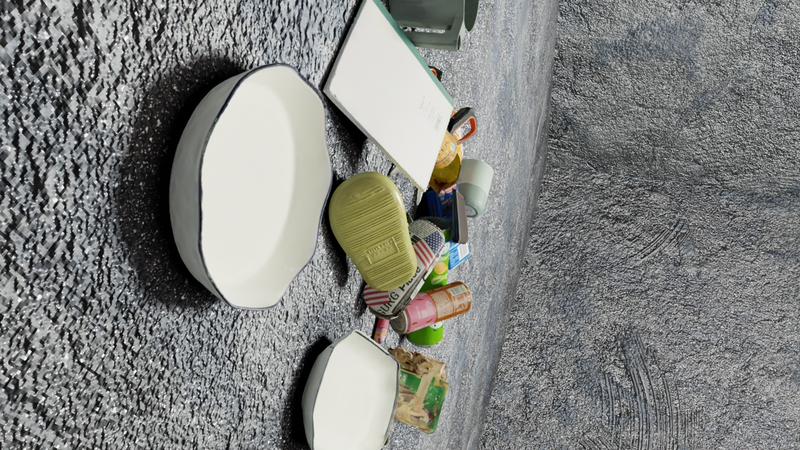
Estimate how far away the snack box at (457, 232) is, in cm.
110.8
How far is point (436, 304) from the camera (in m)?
0.950
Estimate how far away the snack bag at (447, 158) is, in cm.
107.0
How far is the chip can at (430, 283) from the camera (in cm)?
105.3
